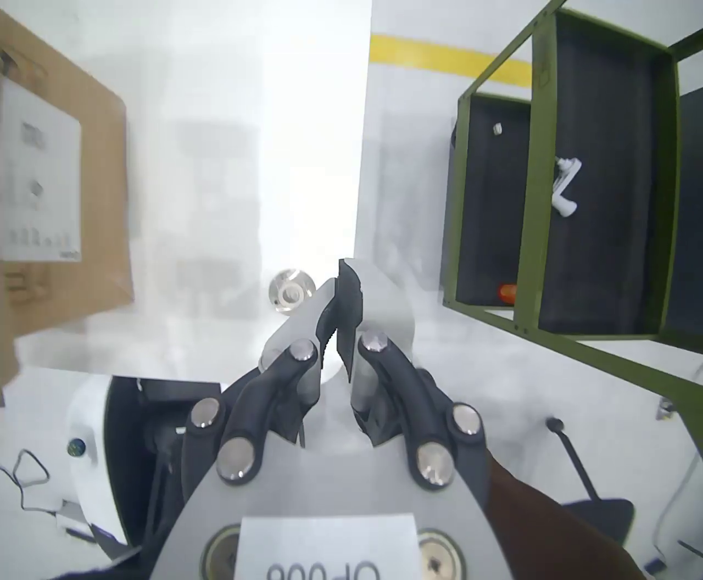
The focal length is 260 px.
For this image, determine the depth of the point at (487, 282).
82.8 centimetres
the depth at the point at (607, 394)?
105.5 centimetres
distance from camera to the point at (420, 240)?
93.1 centimetres
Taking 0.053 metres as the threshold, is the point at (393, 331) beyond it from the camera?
Yes
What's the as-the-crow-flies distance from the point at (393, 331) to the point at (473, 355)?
106.3 centimetres
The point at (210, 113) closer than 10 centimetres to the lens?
No
